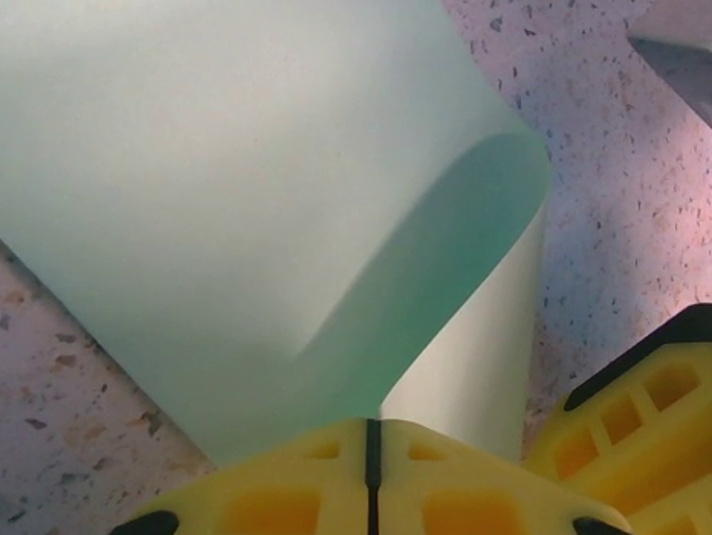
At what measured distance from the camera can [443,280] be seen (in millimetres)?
126

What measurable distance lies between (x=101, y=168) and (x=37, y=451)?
4.0 cm

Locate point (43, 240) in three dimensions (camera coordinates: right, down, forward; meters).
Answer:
(-0.043, -0.004, 0.082)

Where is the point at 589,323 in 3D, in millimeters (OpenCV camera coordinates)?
(62, 15, 158)

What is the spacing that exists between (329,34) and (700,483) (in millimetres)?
98

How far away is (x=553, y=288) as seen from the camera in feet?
0.487

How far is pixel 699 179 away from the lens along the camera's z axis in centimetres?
19.3

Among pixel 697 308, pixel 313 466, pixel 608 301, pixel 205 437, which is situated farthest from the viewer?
pixel 608 301

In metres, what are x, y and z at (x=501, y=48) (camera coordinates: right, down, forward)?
(0.034, -0.051, 0.135)

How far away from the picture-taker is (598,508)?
64mm

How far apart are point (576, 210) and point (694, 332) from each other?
0.154ft

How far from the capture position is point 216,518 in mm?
63

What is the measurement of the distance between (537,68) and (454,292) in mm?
61

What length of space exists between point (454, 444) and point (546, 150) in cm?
9.0

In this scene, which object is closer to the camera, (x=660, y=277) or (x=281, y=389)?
(x=281, y=389)

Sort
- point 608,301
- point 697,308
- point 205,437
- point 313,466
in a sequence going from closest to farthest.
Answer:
point 313,466 < point 205,437 < point 697,308 < point 608,301

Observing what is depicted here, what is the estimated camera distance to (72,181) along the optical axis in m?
0.084

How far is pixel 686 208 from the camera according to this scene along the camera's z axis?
188mm

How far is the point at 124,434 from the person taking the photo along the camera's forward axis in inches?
3.52

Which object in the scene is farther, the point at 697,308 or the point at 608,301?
the point at 608,301

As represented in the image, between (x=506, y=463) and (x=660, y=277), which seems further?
(x=660, y=277)

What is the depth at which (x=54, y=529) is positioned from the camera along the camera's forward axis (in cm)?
8.4

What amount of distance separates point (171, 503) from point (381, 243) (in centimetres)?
6.3
